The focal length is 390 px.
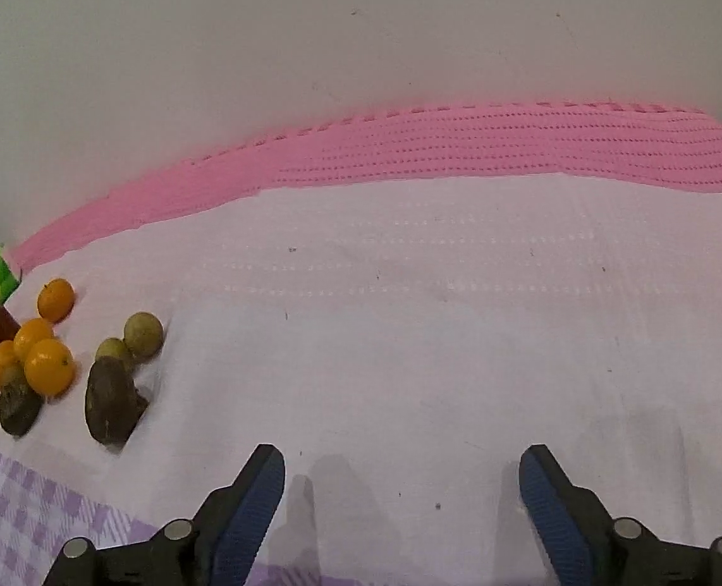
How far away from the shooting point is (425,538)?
10.1cm

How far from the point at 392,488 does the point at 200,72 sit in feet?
1.497

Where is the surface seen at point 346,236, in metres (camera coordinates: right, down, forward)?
(-0.009, -0.033, 0.227)

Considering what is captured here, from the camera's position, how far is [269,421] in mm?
146

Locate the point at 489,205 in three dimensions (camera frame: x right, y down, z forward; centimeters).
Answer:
(7.6, -5.5, 22.4)

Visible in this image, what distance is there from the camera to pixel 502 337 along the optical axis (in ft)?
0.493

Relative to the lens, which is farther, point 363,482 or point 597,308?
point 597,308

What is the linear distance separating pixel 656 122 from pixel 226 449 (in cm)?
42.0

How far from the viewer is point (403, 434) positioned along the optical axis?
0.130m

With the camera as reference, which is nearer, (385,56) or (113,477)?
(113,477)

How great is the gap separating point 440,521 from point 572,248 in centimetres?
14.9

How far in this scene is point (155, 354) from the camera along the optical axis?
0.632 ft

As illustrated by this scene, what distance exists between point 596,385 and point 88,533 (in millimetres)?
229

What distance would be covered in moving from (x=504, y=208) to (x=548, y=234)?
35 mm

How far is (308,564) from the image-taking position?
10.2 centimetres

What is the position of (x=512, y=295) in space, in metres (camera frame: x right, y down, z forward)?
(0.068, 0.000, 0.166)

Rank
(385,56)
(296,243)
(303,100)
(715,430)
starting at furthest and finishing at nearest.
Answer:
1. (303,100)
2. (385,56)
3. (296,243)
4. (715,430)

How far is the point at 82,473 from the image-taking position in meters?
0.146

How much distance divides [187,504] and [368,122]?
1.168 ft

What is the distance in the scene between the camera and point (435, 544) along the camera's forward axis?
0.324 ft

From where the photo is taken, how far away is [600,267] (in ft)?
0.547

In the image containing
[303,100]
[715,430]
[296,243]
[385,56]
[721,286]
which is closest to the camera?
[715,430]

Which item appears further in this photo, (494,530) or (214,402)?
(214,402)
